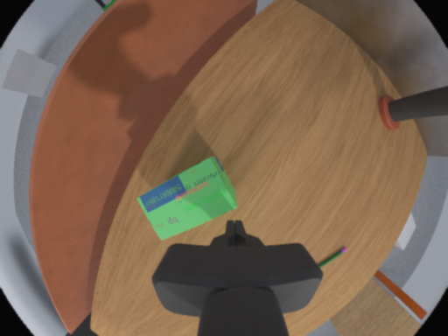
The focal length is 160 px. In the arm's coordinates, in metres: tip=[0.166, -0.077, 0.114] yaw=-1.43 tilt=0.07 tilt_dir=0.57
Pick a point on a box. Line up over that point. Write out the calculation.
Box: pixel (189, 199)
Going straight down, the gripper lands at: (233, 204)
Error right in the image ≈ -0.050 m
Error up in the image ≈ 0.029 m
Image right, in the arm's axes = (cos(yaw), sin(yaw)) = (cos(-1.43), sin(-1.43)) = (0.140, -0.990)
Image up, in the arm's axes = (-sin(yaw), cos(yaw)) = (0.990, 0.140)
Move = error right · image right + error up · image up = -0.050 · (0.140, -0.990) + 0.029 · (0.990, 0.140) = (0.022, 0.054) m
Goal = tip + move = (0.166, -0.077) + (0.022, 0.054) = (0.188, -0.023) m
Length of the move = √(0.022² + 0.054²) = 0.058 m
Lined up to begin with (within 0.02 m)? 0.058 ≥ 0.02, so no
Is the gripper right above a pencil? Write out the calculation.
Pencil: pixel (332, 257)
Going straight down, the gripper lands at: (233, 204)
Error right in the image ≈ 0.222 m
Error up in the image ≈ -0.129 m
Image right, in the arm's axes = (cos(yaw), sin(yaw)) = (cos(-1.43), sin(-1.43)) = (0.140, -0.990)
Image up, in the arm's axes = (-sin(yaw), cos(yaw)) = (0.990, 0.140)
Move = error right · image right + error up · image up = 0.222 · (0.140, -0.990) + (-0.129) · (0.990, 0.140) = (-0.097, -0.238) m
Goal = tip + move = (0.166, -0.077) + (-0.097, -0.238) = (0.069, -0.315) m
Length of the move = √((-0.097)² + (-0.238)²) = 0.257 m
Lined up (within 0.02 m)? 0.257 ≥ 0.02, so no
